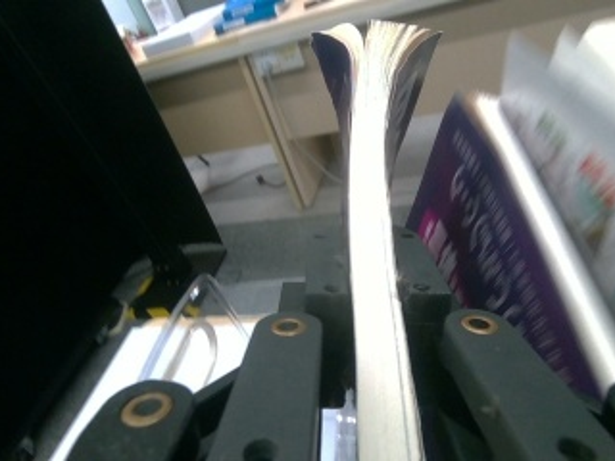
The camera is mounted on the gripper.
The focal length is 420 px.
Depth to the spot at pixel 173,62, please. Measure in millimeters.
1492 millimeters
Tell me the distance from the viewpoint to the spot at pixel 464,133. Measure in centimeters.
18.8 centimeters
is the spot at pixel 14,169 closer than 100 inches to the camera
Yes
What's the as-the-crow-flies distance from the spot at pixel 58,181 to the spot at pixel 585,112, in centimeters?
146.1 centimeters
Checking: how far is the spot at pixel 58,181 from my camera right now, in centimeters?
130.6 centimeters
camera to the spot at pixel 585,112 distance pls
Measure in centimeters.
12.1 centimeters
